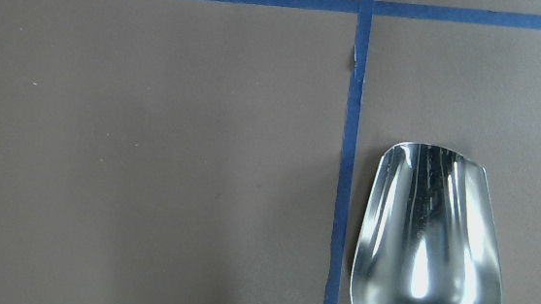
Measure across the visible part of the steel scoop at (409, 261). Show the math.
Actual size ≈ 9.7 cm
Edges: (355, 261), (498, 261)
Size in the image = 498 − 355 = 143 px
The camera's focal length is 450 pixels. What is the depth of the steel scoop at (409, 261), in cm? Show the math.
Depth = focal length × actual size / size in the image = 450 × 9.7 / 143 = 30.5 cm
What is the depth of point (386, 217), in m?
0.317
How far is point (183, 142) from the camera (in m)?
0.337
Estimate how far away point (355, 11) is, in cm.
32.5
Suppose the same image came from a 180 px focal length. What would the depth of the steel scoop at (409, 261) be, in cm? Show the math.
Depth = focal length × actual size / size in the image = 180 × 9.7 / 143 = 12.2 cm
